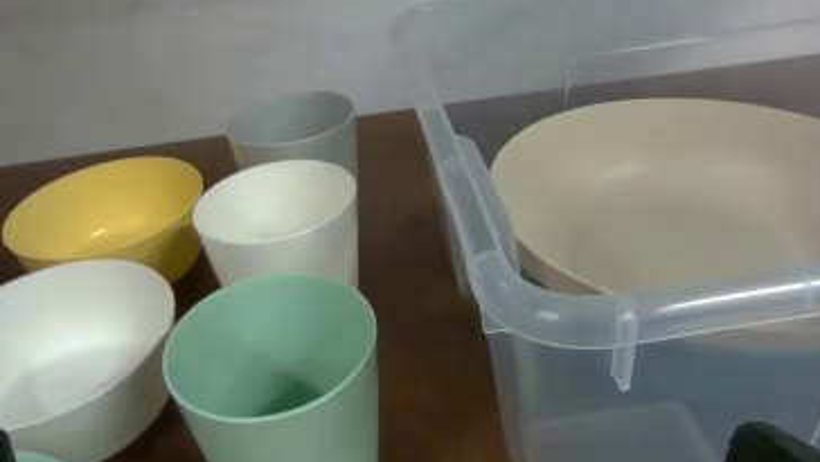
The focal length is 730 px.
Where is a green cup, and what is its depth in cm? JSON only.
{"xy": [271, 354], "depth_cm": 29.5}
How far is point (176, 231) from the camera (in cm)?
41.2
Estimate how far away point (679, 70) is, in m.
0.42
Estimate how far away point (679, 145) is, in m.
0.41
